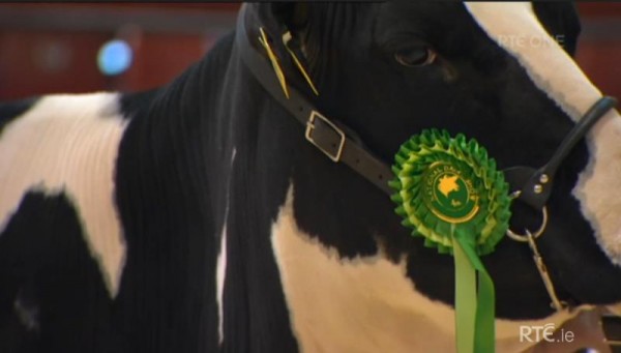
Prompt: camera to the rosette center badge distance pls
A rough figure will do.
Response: 2.0 metres

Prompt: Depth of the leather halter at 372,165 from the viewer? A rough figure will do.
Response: 2.0 metres

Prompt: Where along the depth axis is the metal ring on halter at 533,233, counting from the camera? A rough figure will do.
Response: 2.0 metres

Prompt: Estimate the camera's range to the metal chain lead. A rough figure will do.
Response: 1.9 metres

